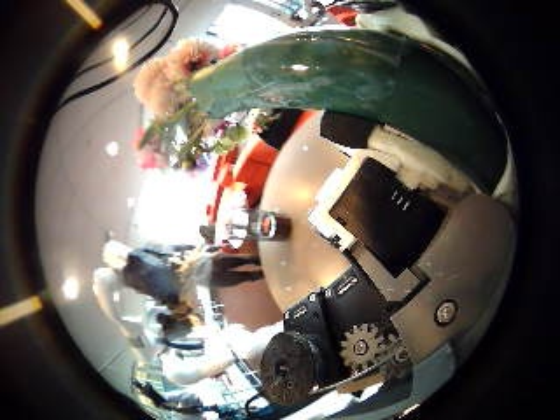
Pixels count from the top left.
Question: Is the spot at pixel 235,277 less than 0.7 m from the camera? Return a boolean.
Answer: false

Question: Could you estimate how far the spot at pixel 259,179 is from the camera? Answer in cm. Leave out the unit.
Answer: 192.1

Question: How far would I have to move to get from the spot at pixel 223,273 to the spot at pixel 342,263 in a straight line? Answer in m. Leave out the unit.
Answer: 1.202

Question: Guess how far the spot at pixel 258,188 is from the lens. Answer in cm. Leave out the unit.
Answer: 208.6

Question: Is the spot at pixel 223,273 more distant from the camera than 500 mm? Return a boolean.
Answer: true

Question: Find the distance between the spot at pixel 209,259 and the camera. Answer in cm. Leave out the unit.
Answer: 113.1

